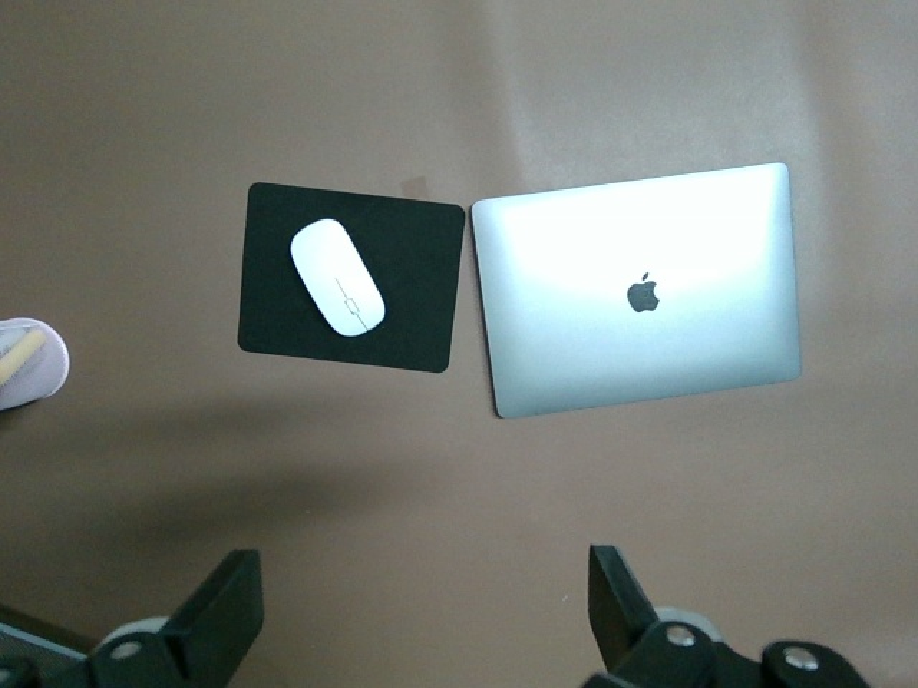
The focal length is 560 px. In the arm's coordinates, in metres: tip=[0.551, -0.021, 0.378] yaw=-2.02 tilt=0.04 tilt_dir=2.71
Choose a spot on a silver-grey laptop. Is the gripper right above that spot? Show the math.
Silver-grey laptop: at (641, 290)
Spot straight below the gripper: (452, 363)
Offset right in the picture ≈ 0.183 m
Offset up in the picture ≈ 0.068 m
Picture right, in the arm's axes = (cos(yaw), sin(yaw)) = (cos(-2.02), sin(-2.02)) = (-0.434, -0.901)
Picture up, in the arm's axes = (-sin(yaw), cos(yaw)) = (0.901, -0.434)
Move = offset right * picture right + offset up * picture up = 0.183 * (-0.434, -0.901) + 0.068 * (0.901, -0.434) = (-0.018, -0.194) m
Goal = tip + move = (0.551, -0.021) + (-0.018, -0.194) = (0.533, -0.215) m
Length of the move = sqrt((-0.018)^2 + (-0.194)^2) = 0.195 m
Lined up (within 0.02 m)? 0.195 >= 0.02, so no
